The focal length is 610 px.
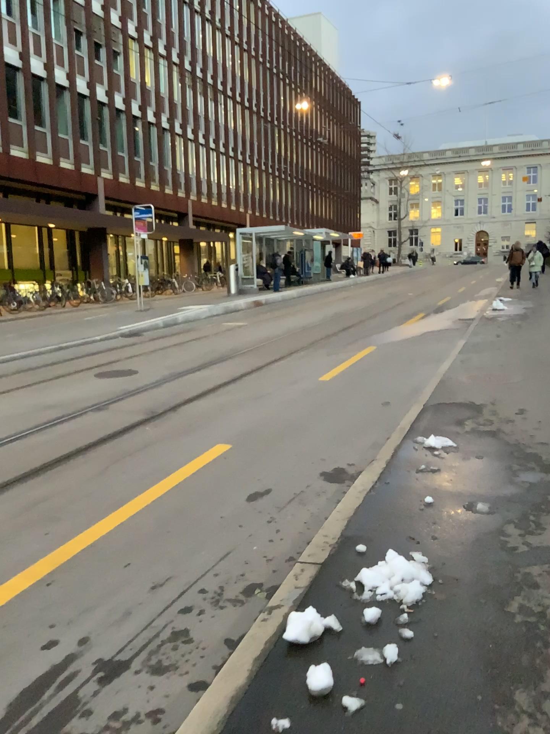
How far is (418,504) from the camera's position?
3.71 metres

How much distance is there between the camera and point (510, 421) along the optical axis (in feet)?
16.3

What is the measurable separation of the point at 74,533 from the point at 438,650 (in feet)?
7.72

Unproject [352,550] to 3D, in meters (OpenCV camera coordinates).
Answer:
(0.41, 1.00, 3.20)

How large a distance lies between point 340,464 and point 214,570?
5.80 ft

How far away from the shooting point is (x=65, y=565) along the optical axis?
3.37 m

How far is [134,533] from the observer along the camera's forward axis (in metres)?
3.76

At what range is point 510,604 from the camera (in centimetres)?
259

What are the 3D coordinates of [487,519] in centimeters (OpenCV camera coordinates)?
(120, 90, 343)

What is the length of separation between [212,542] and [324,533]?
26.0 inches

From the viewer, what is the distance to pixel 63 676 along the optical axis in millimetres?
2477

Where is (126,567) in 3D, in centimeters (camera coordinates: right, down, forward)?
(-80, 114, 332)

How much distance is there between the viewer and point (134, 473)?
4844 millimetres

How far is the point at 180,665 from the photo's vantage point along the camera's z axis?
2.52m

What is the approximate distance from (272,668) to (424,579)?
0.89 metres

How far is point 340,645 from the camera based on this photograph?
240 centimetres
